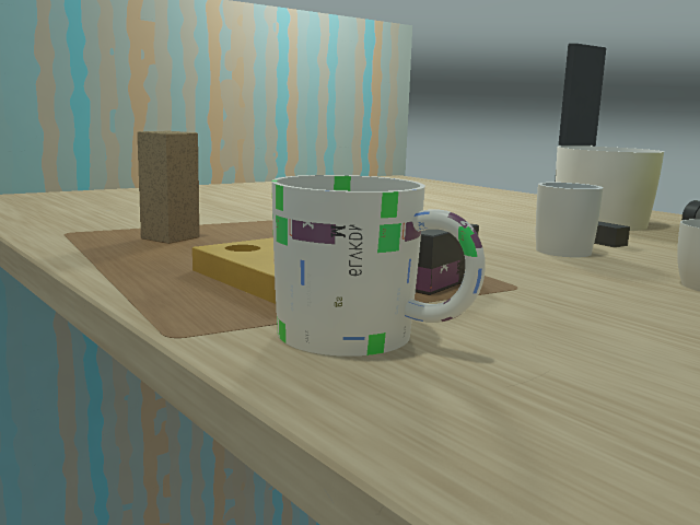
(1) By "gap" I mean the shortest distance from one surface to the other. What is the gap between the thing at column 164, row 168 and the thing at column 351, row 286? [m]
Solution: 0.242 meters.
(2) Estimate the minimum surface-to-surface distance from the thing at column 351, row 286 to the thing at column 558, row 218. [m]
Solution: 0.259 meters.
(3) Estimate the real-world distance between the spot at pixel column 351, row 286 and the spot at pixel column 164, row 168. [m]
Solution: 0.322 meters.
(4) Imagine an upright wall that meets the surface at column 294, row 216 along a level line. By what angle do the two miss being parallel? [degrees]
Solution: 2 degrees.
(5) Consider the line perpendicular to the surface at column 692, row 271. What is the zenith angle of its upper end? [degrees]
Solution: 77 degrees.
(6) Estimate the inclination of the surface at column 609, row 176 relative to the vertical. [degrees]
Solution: 4 degrees.
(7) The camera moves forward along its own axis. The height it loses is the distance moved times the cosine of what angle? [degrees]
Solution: 77 degrees.
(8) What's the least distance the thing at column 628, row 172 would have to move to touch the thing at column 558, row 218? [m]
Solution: 0.120 meters.
